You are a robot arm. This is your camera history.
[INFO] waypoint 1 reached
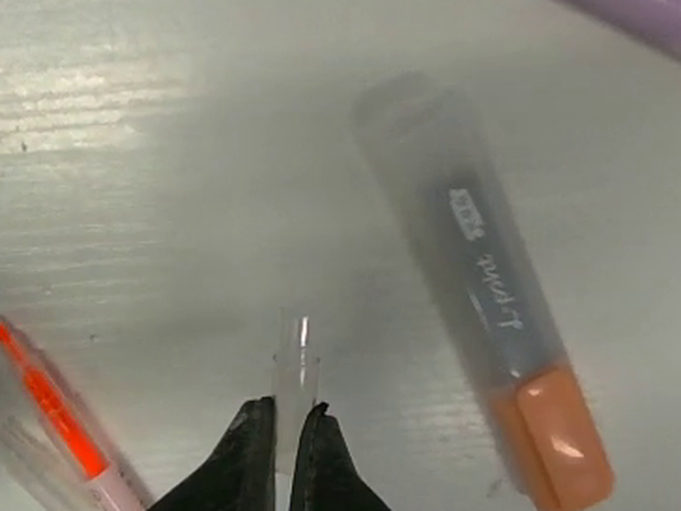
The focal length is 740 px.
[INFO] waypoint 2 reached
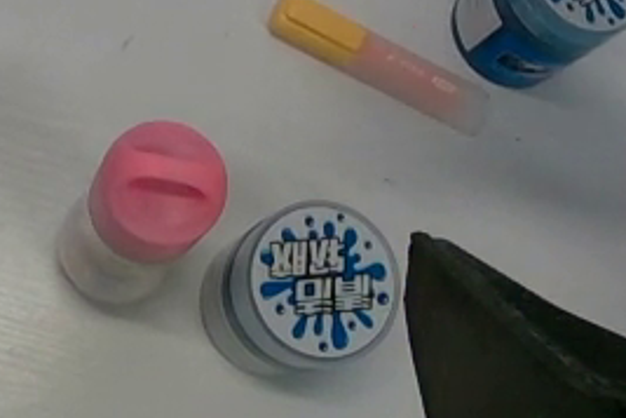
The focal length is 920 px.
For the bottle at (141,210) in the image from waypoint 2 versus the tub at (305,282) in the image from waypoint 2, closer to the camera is the bottle.
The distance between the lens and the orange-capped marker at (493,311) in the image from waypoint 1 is 7 in.
